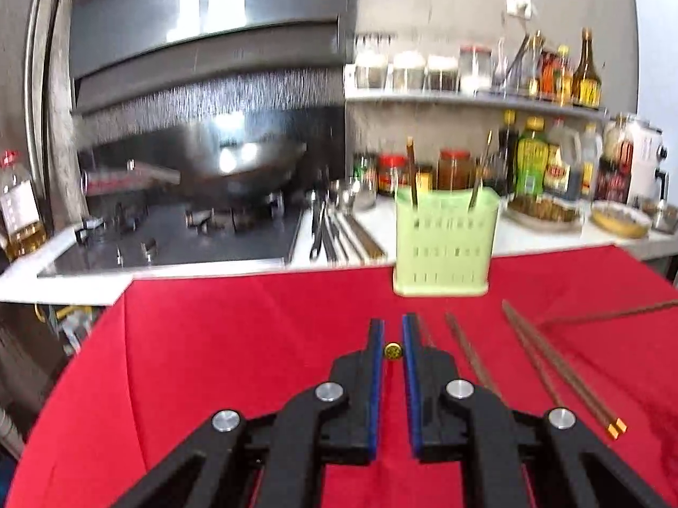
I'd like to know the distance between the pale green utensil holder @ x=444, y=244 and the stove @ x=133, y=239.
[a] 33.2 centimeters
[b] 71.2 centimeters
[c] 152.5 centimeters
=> b
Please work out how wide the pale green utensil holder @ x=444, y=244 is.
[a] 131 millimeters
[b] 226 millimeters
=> a
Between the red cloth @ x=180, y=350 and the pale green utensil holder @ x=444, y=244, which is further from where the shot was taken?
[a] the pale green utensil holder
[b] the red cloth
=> a
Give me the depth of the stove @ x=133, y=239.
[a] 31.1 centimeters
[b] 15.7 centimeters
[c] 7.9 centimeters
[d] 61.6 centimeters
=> d
